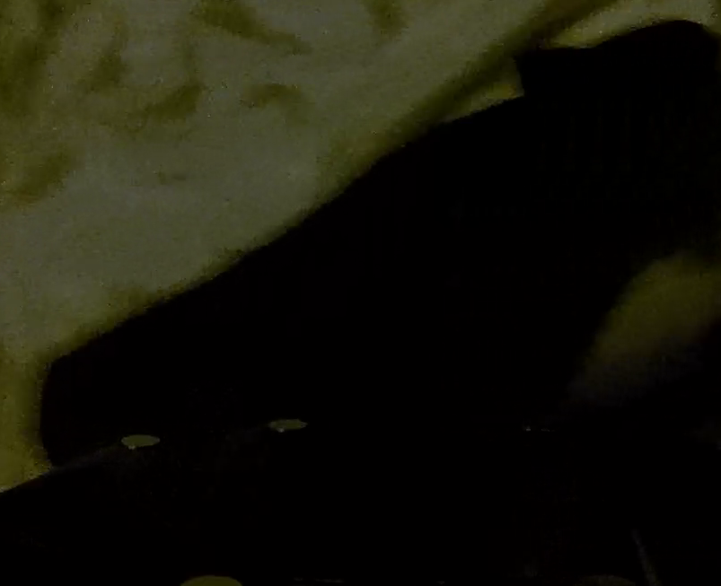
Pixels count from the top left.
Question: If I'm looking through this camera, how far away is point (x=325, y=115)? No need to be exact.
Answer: 12 in

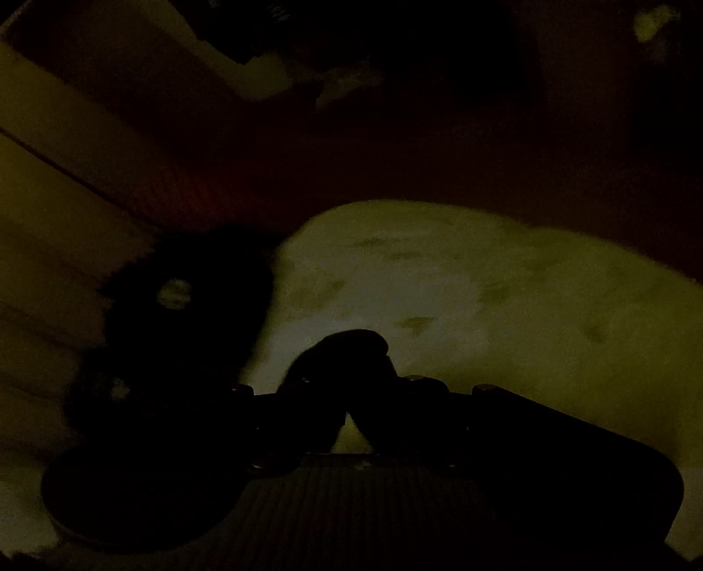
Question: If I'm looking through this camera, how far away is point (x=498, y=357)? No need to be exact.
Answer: 10 in

